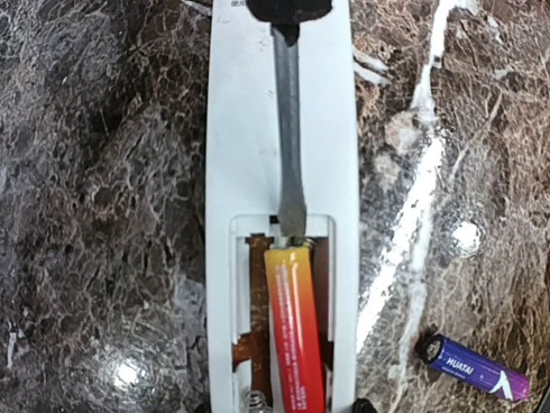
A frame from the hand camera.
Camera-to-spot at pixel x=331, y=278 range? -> 8.6 centimeters
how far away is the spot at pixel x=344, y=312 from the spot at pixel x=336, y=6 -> 7.6 centimeters
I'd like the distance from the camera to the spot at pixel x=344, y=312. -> 8.5 centimeters
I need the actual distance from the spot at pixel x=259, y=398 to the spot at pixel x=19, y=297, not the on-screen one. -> 8.0 centimeters
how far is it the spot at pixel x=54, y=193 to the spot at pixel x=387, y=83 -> 10.9 centimeters
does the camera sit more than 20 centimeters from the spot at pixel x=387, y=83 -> no
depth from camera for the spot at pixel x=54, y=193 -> 10.4 centimeters
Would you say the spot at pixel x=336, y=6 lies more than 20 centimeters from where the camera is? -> no
